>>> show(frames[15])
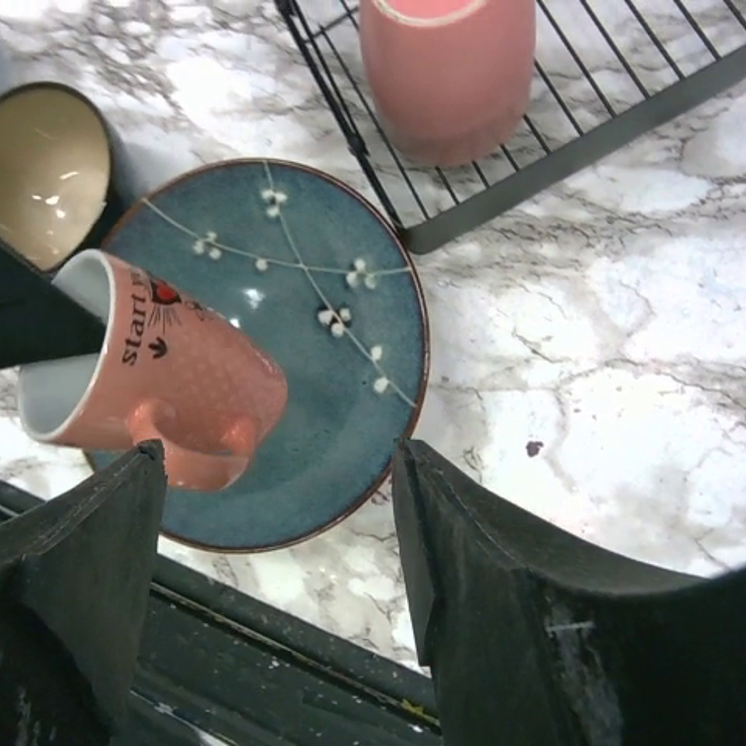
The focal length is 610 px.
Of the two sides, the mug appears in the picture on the left.
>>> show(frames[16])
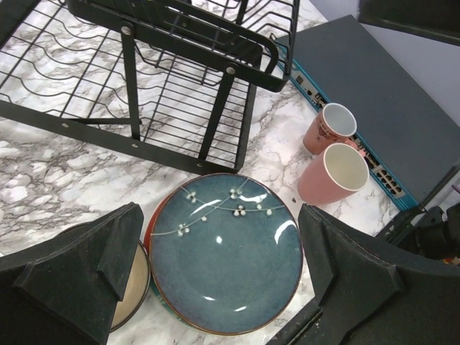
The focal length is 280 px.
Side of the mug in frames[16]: right.
